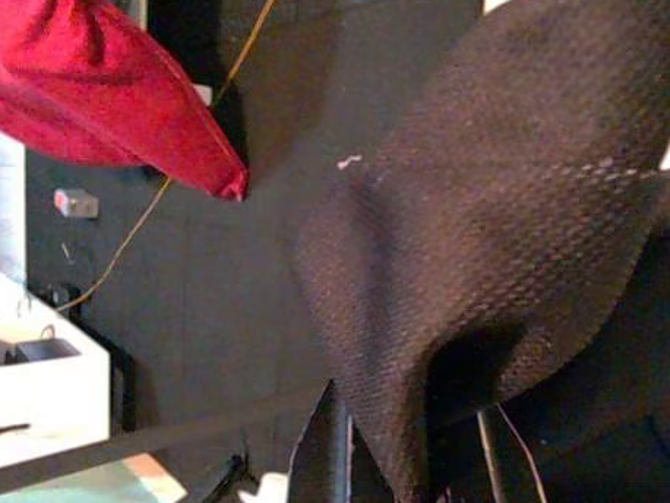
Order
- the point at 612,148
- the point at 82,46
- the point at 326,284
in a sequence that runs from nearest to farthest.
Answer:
the point at 612,148 < the point at 326,284 < the point at 82,46

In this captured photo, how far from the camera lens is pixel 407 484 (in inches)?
2.62

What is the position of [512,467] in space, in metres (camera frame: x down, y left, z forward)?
(0.024, -0.020, 0.066)

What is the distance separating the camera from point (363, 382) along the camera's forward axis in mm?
67

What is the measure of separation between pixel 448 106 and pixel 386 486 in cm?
4.3

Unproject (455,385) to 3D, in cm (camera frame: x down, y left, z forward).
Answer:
(1.5, -1.4, 6.7)

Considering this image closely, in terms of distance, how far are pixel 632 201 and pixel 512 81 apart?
0.02 m

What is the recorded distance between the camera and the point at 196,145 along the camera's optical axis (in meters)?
1.29

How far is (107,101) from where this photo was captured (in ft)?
3.92

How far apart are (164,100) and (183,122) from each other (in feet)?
0.20

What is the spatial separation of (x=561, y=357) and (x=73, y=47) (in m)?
1.23

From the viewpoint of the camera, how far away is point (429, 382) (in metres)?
0.07

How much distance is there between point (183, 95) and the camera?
4.071ft

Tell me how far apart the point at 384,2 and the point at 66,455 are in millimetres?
886

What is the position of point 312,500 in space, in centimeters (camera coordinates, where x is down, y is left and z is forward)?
(2.7, 0.2, 6.3)

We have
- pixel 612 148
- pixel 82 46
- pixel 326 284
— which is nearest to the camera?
pixel 612 148

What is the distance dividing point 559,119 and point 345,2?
1.15m

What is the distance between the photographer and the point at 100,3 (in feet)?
3.71

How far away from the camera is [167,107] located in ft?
4.05

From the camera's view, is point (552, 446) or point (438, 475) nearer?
point (438, 475)

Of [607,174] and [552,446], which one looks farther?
[552,446]

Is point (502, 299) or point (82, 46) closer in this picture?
point (502, 299)

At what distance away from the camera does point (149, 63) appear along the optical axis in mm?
1179
